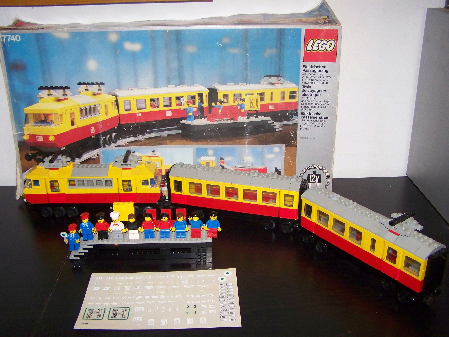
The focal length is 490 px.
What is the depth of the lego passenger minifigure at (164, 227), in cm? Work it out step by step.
Edges: (166, 212), (162, 238)
Actual size ≈ 4.0 cm
Size in pixels = √((166 − 162)² + (238 − 212)²) = 26 px
Distance from the camera = focal length × actual size ÷ size in pixels = 490 × 4.0 ÷ 26 = 75.4 cm
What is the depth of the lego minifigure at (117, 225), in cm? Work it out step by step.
Edges: (110, 212), (121, 239)
Actual size ≈ 4.5 cm
Size in pixels = √((121 − 110)² + (239 − 212)²) = 29 px
Distance from the camera = focal length × actual size ÷ size in pixels = 490 × 4.5 ÷ 29 = 76.0 cm
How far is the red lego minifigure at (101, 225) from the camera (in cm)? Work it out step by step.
Edges: (101, 212), (101, 239)
Actual size ≈ 4.2 cm
Size in pixels = 239 − 212 = 27 px
Distance from the camera = focal length × actual size ÷ size in pixels = 490 × 4.2 ÷ 27 = 76.2 cm
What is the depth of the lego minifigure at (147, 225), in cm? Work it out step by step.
Edges: (150, 213), (144, 238)
Actual size ≈ 4.1 cm
Size in pixels = √((150 − 144)² + (238 − 213)²) = 26 px
Distance from the camera = focal length × actual size ÷ size in pixels = 490 × 4.1 ÷ 26 = 77.3 cm
